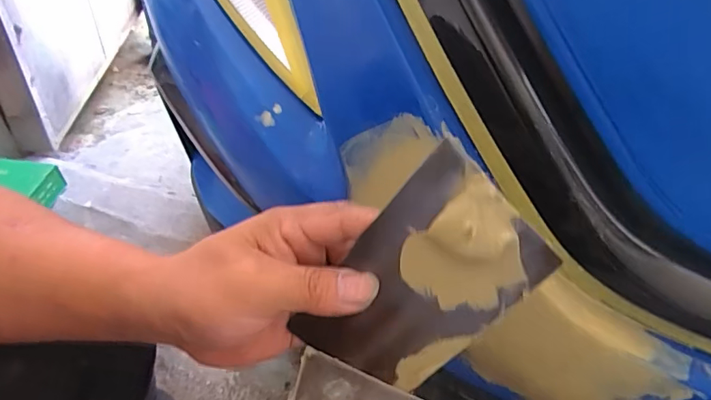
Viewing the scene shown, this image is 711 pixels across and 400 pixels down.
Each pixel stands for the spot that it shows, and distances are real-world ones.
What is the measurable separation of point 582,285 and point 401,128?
155 mm

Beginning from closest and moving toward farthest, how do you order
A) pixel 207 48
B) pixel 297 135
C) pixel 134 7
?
1. pixel 297 135
2. pixel 207 48
3. pixel 134 7

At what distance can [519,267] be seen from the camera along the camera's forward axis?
22.2cm

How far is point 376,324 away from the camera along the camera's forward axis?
0.854 ft

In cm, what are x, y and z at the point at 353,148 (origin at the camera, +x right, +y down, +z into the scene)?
(-0.1, -3.8, 36.7)

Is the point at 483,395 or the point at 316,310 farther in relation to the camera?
the point at 483,395

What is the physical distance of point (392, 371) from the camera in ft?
0.876

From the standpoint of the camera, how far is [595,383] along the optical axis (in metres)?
0.331

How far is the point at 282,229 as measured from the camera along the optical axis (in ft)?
0.812

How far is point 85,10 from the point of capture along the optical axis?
1541mm

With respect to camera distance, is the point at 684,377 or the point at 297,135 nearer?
the point at 684,377

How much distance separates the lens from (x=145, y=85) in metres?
1.734

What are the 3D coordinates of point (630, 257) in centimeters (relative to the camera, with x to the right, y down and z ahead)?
(15.8, 3.3, 29.4)

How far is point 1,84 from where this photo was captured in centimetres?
103.9

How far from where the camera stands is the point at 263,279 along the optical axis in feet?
0.742

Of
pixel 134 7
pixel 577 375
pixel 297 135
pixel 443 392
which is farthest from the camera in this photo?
pixel 134 7

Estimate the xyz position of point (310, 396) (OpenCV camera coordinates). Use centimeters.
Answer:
(-2.4, 10.5, 26.9)

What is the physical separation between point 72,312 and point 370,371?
0.164 meters

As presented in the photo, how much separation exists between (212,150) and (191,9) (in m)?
0.143

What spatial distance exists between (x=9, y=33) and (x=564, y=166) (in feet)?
3.577

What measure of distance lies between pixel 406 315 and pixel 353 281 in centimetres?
3.3

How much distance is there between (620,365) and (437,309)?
154 millimetres

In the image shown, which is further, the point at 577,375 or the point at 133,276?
the point at 577,375
